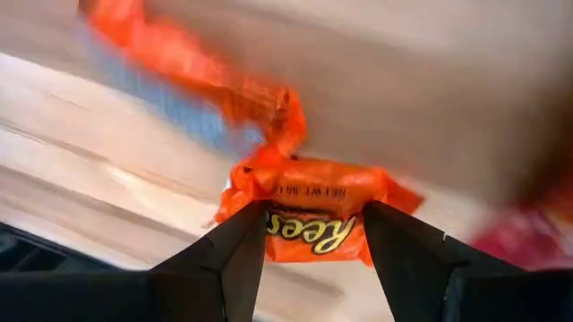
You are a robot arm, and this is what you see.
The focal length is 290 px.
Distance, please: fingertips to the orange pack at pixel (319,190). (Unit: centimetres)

about 1.2 centimetres

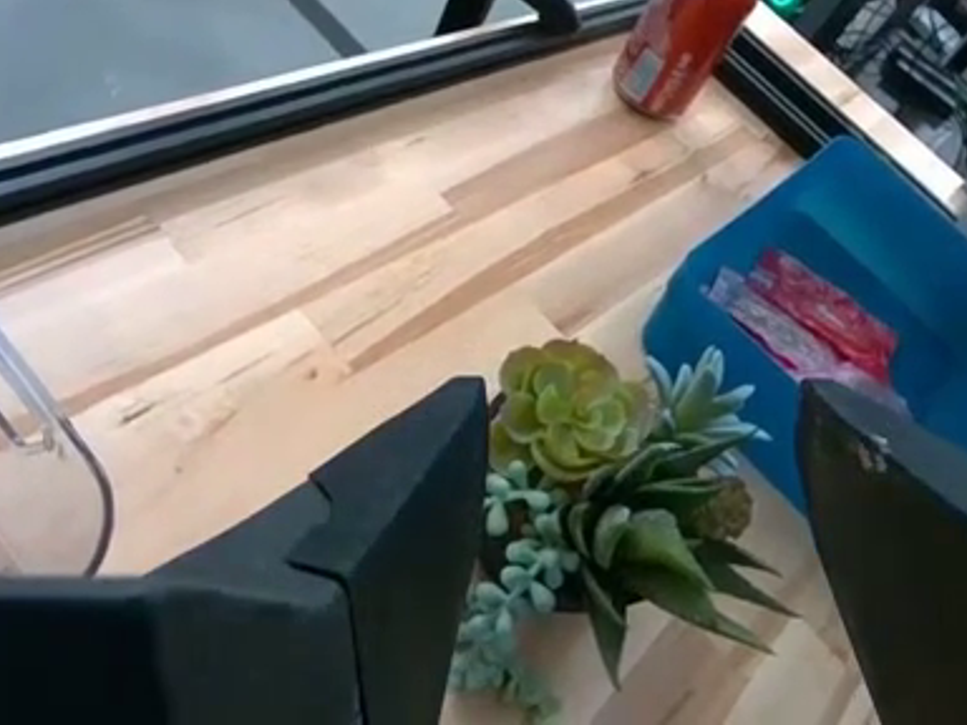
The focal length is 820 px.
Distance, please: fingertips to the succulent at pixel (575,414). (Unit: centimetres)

about 21.4 centimetres

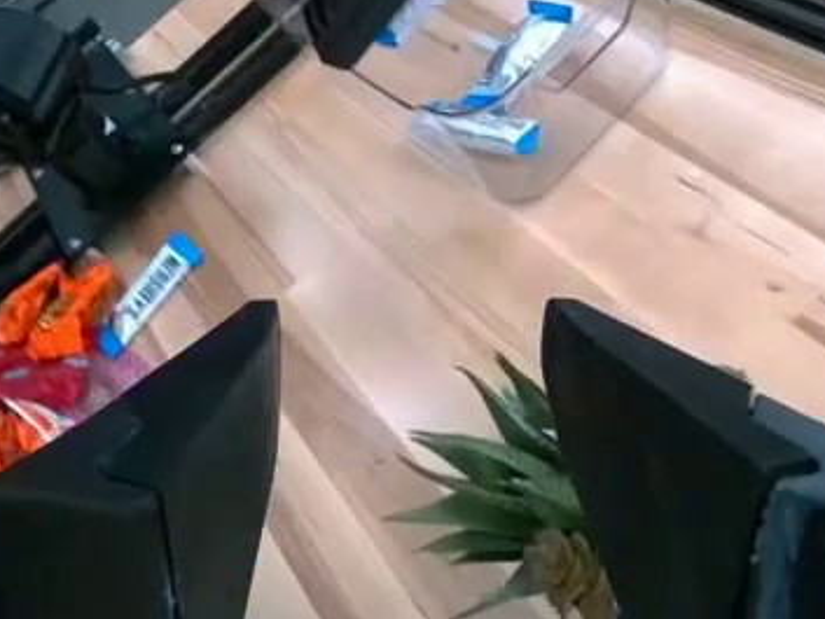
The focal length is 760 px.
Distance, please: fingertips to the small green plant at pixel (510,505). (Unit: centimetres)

about 19.7 centimetres

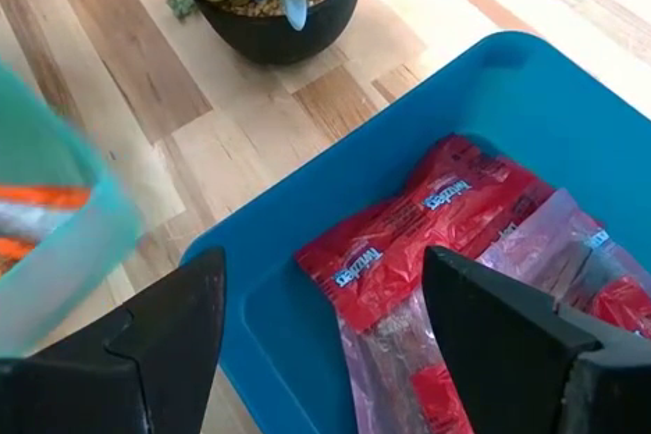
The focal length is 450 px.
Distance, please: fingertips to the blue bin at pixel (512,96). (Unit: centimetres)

about 15.7 centimetres

